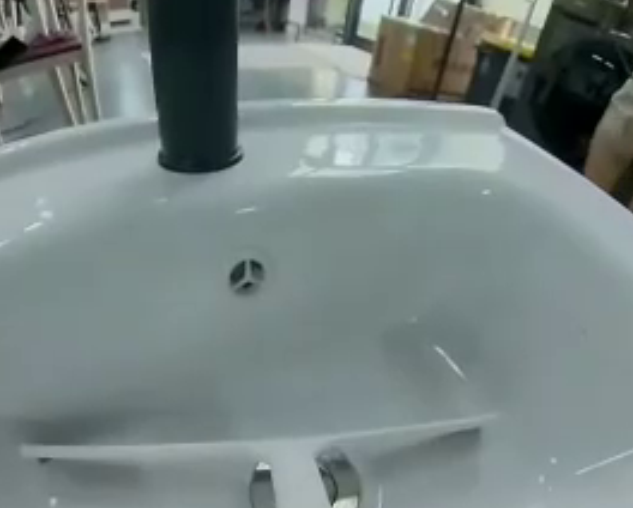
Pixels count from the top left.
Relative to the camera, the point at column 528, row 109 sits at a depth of 1.4 metres.
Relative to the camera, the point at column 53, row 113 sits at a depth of 1.7 metres.
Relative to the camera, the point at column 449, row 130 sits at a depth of 0.3 metres.
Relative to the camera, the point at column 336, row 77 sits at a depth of 2.6 metres.
